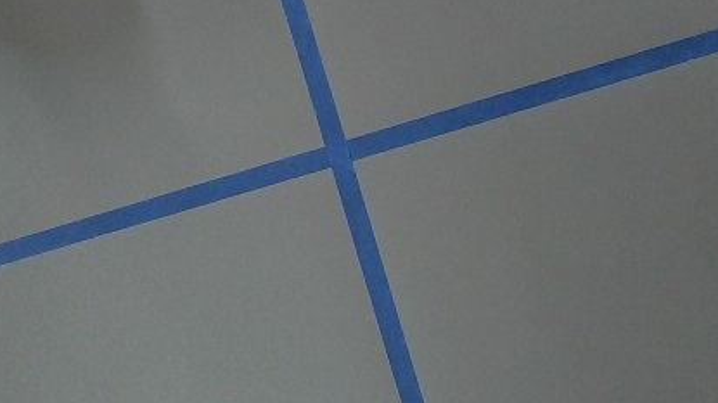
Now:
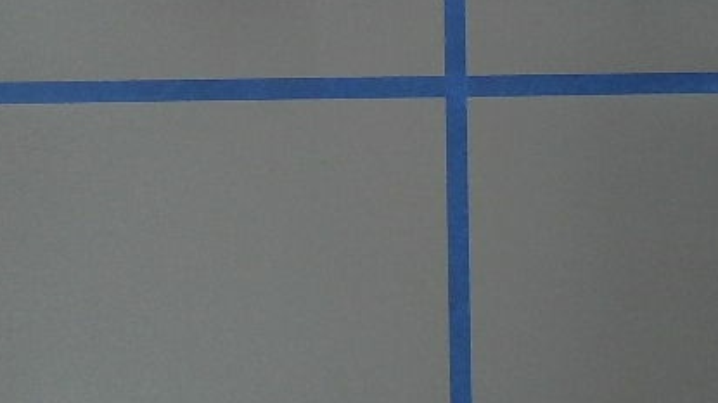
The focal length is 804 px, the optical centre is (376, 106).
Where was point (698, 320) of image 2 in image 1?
[652, 325]
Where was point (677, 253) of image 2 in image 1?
[610, 261]
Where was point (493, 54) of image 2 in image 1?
[366, 111]
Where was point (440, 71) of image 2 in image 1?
[319, 143]
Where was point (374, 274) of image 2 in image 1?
[312, 358]
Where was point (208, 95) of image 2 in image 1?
[109, 227]
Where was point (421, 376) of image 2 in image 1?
out of view
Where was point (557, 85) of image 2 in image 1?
[439, 124]
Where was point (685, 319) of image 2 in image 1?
[638, 326]
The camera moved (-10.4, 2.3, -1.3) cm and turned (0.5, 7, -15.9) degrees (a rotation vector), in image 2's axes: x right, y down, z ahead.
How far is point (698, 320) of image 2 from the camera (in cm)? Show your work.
Match in image 1: (652, 325)
Lens distortion: small
With the camera's turn undone = (652, 325) rotated by (-0.5, -7, 15.9) degrees = (479, 378)
Shift in x = 479 - 698 = -219 px
Pixels from centre = 479 - 376 = 103 px
Depth = (focal length × move right - pixels from centre × move ahead) / shift = (804 × (-10.4) - 103 × (-1.3)) / (-219) = (-8361.6 - (-133.9)) / (-219) = -8227.7 / (-219) = 37.6 cm
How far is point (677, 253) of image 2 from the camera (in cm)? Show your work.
Match in image 1: (610, 261)
Lens distortion: small
With the camera's turn undone = (610, 261) rotated by (-0.5, -7, 15.9) degrees = (458, 308)
Shift in x = 458 - 677 = -219 px
Pixels from centre = 458 - 376 = 82 px
Depth = (focal length × move right - pixels from centre × move ahead) / shift = (804 × (-10.4) - 82 × (-1.3)) / (-219) = (-8361.6 - (-106.6)) / (-219) = -8255 / (-219) = 37.7 cm
